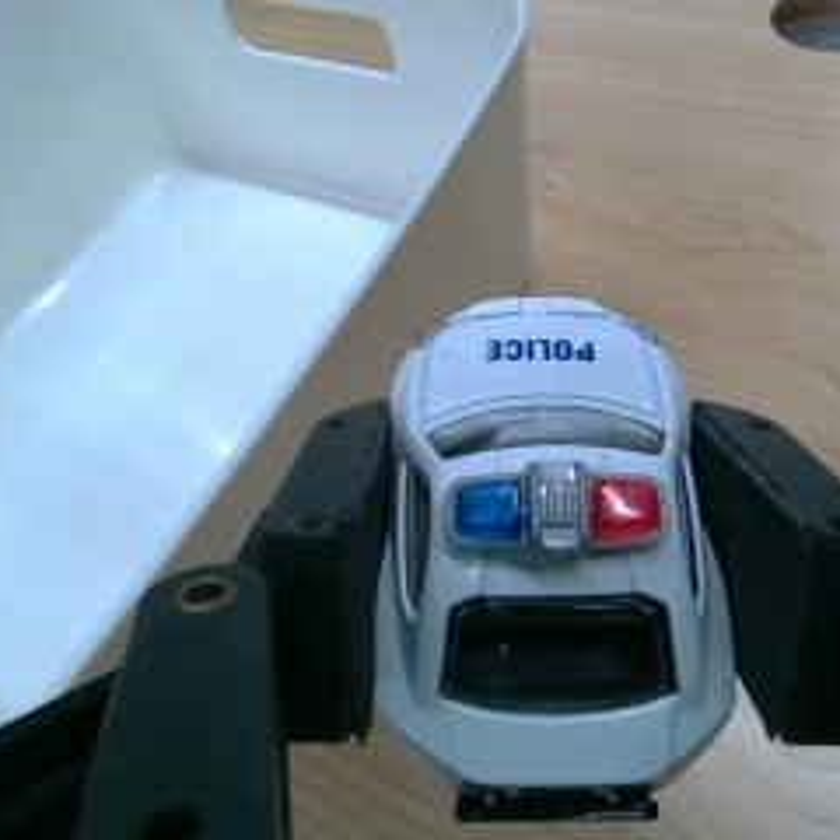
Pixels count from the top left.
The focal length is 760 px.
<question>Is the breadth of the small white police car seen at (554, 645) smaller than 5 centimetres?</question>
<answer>yes</answer>
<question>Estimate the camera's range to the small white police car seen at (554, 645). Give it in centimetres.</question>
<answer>8.3</answer>
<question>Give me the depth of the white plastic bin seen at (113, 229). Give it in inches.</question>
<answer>12.4</answer>
